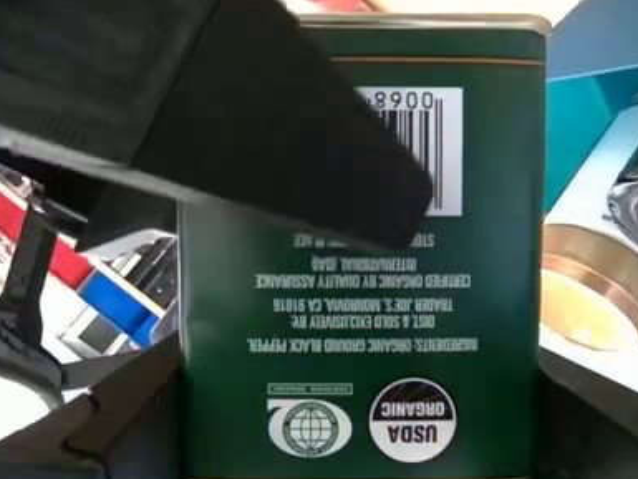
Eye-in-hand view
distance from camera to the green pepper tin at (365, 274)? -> approx. 3.1 inches
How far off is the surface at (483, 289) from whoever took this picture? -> approx. 3.2 inches
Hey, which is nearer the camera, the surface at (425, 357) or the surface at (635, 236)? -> the surface at (425, 357)
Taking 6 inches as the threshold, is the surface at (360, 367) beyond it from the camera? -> no
